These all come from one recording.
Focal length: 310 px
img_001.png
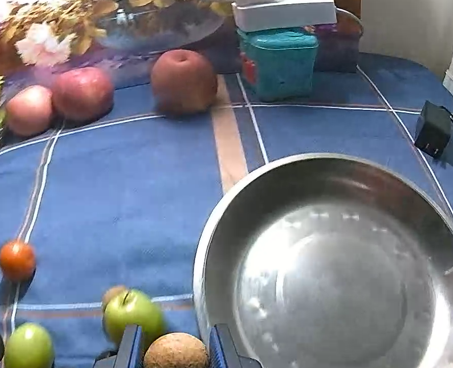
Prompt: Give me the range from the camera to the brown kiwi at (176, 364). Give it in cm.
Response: 8.9 centimetres from the camera.

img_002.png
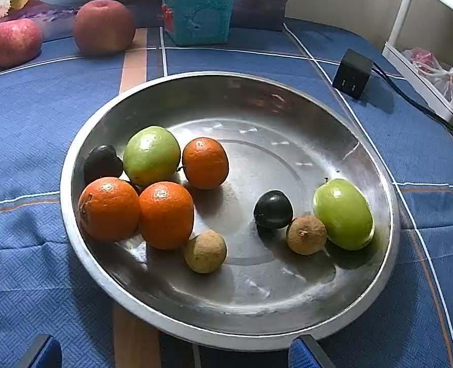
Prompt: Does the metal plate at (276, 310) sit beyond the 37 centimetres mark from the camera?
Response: No.

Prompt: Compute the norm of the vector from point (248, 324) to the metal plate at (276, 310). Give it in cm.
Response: Close to 2.4 centimetres.

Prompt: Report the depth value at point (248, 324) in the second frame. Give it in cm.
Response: Estimated at 15.7 centimetres.

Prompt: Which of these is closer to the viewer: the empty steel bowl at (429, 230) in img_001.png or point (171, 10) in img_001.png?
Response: The empty steel bowl at (429, 230) in img_001.png.

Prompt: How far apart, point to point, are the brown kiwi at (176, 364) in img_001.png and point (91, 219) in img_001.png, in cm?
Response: Best guess: 21.2 centimetres.

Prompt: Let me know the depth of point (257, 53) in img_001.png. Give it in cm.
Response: Maybe 33.3 centimetres.

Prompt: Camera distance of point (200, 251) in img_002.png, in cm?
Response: Roughly 17.4 centimetres from the viewpoint.

